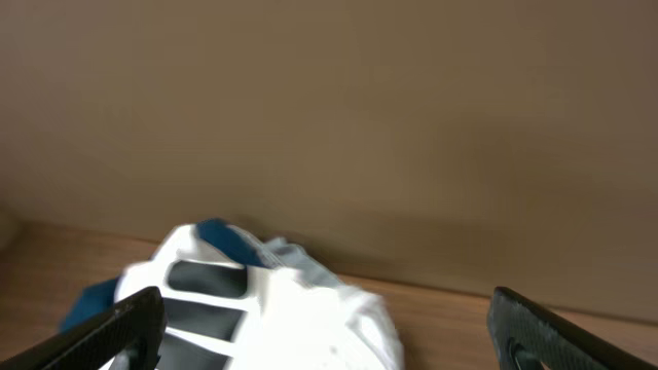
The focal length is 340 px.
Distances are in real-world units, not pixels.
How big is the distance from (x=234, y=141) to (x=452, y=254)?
0.239 m

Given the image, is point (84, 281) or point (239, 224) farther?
point (84, 281)

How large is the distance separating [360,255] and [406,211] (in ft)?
0.348

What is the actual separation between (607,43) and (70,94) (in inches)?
13.94

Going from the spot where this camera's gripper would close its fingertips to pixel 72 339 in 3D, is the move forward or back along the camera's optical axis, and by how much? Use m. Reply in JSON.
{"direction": "back", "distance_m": 0.031}

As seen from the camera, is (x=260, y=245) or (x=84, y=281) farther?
(x=84, y=281)

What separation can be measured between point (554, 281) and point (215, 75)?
37.3cm

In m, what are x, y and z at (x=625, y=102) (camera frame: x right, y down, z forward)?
(0.160, -0.045, 0.179)

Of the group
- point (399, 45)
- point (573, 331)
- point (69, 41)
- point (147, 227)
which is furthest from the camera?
point (147, 227)

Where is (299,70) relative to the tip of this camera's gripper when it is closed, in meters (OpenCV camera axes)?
(-0.017, -0.104, 0.108)

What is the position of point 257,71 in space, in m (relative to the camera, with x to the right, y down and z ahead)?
(-0.046, -0.072, 0.210)

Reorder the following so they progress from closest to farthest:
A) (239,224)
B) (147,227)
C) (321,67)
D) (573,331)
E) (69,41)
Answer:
1. (573,331)
2. (321,67)
3. (69,41)
4. (239,224)
5. (147,227)

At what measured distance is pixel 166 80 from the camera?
9.09 inches

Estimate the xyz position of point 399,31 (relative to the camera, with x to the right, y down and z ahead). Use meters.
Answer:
(0.036, -0.081, 0.173)

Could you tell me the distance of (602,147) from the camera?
0.672ft

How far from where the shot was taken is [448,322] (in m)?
0.393

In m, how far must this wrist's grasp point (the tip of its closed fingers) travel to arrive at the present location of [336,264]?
0.322

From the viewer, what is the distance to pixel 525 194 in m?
0.251

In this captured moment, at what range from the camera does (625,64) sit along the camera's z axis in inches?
6.45

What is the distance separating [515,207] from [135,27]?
0.974 feet

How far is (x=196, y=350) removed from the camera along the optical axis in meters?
0.230

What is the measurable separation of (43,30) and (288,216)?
0.234m

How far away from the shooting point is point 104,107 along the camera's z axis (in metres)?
0.267

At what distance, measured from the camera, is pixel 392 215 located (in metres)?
0.306

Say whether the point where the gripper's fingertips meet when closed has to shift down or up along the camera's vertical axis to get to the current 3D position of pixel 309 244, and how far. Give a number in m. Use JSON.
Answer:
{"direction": "down", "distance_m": 0.032}

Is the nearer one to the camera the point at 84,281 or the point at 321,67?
the point at 321,67

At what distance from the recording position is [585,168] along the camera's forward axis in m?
0.220
